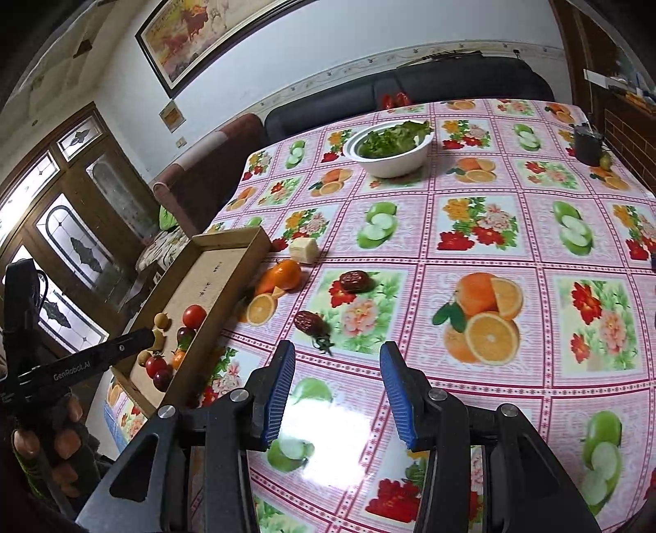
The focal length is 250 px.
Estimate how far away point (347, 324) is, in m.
0.236
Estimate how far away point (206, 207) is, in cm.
136.3
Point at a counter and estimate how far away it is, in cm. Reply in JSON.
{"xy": [532, 246], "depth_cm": 20.0}
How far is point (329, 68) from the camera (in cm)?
123.8
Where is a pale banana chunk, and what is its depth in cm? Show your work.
Position in the image: (304, 250)
Endpoints: (288, 250), (319, 251)
Size in pixels = √((319 − 288)² + (251 − 250)²) = 31 px
Physical size ≈ 3.8 cm
Depth = focal length × physical size ÷ size in pixels = 250 × 3.8 ÷ 31 = 30.6 cm
